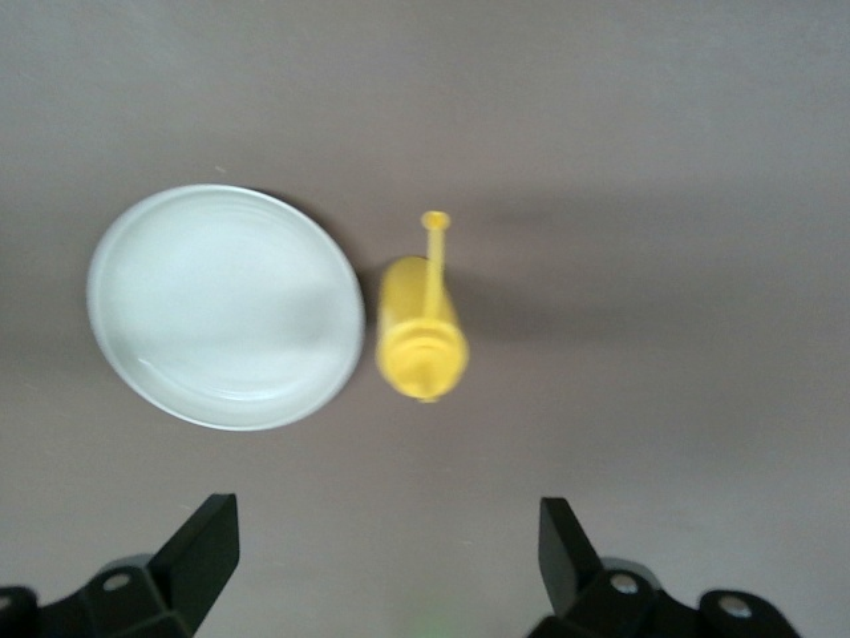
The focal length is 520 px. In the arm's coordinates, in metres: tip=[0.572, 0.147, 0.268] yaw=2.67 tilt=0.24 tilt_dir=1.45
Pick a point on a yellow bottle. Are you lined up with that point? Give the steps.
Yellow bottle: at (423, 351)
Going straight down, the gripper lands at: (385, 343)
Error right in the image ≈ 0.019 m
Error up in the image ≈ 0.004 m
Image right, in the arm's axes = (cos(yaw), sin(yaw)) = (cos(2.67), sin(2.67)) = (-0.891, 0.454)
Image up, in the arm's axes = (-sin(yaw), cos(yaw)) = (-0.454, -0.891)
Move = error right × image right + error up × image up = 0.019 × (-0.891, 0.454) + 0.004 × (-0.454, -0.891) = (-0.019, 0.005) m
Target = tip + move = (0.572, 0.147) + (-0.019, 0.005) = (0.553, 0.152) m
Distance to move = √((-0.019)² + 0.005²) = 0.01965 m
Lined up (within 0.02 m)? 0.01965 < 0.02, so yes
